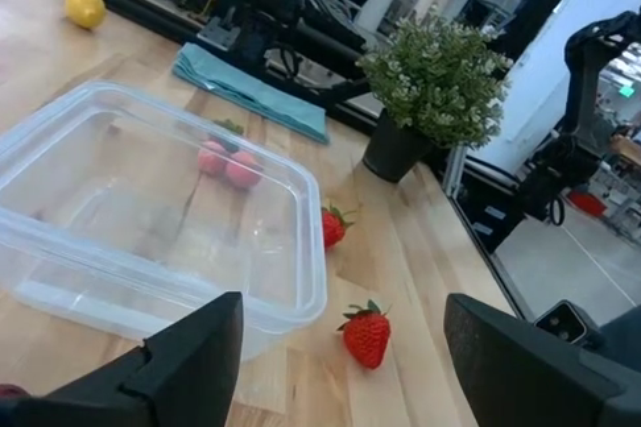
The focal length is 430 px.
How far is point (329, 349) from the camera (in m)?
0.29
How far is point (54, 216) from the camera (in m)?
0.27
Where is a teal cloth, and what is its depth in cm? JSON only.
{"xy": [202, 69], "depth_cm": 57.1}
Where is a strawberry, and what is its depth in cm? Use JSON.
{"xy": [366, 331], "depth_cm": 29.3}
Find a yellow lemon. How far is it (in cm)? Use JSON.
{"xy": [82, 19], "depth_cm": 50.9}
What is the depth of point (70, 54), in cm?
45.3
